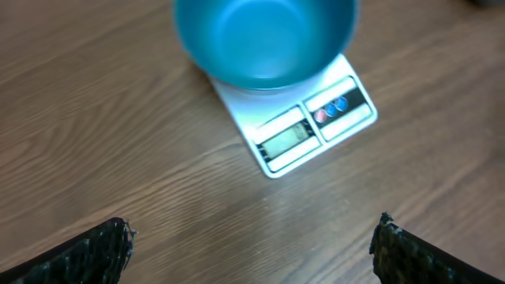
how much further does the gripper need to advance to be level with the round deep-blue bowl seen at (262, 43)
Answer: 243 mm.
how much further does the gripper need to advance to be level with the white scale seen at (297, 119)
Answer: 209 mm.
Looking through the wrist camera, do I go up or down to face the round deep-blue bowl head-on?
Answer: Up.
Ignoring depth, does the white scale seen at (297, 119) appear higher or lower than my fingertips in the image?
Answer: Higher.
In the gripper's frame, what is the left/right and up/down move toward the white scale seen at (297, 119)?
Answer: Right by 51 mm / down by 35 mm.
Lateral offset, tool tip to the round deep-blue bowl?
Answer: Right by 10 mm.
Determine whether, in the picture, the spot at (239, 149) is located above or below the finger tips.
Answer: Above.
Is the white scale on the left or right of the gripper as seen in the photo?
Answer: Right.
